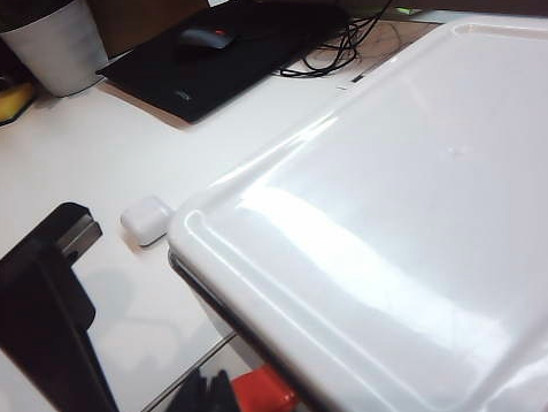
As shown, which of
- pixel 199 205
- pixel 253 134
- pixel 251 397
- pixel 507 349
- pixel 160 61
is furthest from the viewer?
pixel 160 61

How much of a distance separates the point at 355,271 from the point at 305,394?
0.109 feet

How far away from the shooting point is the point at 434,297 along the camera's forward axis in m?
0.124

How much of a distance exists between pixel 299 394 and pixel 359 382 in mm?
23

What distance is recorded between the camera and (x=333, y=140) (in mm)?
191

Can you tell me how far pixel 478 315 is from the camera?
0.116m

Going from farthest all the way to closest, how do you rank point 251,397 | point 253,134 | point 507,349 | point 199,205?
point 253,134, point 199,205, point 251,397, point 507,349

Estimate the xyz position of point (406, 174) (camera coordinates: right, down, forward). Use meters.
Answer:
(0.041, -0.010, 0.162)

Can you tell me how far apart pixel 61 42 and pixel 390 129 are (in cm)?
80.5

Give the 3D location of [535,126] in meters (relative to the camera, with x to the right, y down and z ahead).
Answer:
(0.079, -0.024, 0.160)

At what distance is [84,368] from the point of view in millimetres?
174

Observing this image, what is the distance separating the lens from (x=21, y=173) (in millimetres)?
696

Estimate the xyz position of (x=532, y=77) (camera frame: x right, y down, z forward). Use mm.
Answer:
(88, -44, 180)

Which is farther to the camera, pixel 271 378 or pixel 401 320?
pixel 271 378

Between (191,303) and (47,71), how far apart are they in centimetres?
65.8

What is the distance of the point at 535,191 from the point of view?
5.47 inches

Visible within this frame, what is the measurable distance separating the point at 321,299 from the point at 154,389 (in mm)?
239

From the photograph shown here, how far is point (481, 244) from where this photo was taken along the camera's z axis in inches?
5.16

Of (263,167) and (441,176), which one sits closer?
(441,176)

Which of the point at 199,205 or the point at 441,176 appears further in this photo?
the point at 199,205

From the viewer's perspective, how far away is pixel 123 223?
475 mm

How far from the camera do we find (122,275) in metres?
0.441
